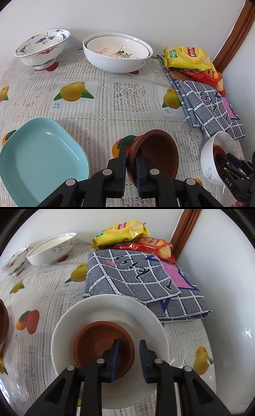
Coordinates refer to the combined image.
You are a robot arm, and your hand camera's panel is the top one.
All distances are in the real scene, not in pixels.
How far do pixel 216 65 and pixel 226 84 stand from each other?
0.378 ft

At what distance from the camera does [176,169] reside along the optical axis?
111 mm

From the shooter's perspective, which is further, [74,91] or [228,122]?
[228,122]

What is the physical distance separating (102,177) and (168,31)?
19.36 inches

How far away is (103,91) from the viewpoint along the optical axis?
258mm

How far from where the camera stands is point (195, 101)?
0.818 ft

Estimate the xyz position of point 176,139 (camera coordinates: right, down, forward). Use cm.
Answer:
(10.3, 7.4, 22.4)

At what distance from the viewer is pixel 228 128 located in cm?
26.2

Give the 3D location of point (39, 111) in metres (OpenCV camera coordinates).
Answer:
(-0.180, 0.009, 0.195)

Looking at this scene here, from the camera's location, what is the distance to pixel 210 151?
16.0 cm

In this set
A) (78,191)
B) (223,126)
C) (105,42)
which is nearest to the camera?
(78,191)

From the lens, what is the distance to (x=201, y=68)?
0.328 metres

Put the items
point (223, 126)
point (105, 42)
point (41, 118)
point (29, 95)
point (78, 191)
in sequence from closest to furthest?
1. point (78, 191)
2. point (41, 118)
3. point (29, 95)
4. point (223, 126)
5. point (105, 42)

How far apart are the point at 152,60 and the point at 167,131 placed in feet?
0.934

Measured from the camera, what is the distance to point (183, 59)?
0.338m

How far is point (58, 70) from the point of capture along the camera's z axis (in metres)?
0.282

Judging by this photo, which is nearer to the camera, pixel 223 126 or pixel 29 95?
pixel 29 95

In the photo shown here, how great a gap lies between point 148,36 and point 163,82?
20.5 cm

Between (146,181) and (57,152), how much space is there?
5.91 inches

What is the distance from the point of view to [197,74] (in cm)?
36.6

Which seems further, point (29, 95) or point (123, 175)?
point (29, 95)

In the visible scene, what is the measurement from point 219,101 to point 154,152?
1.048 feet

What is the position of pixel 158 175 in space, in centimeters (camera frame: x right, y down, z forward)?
(2.1, 4.8, 6.7)
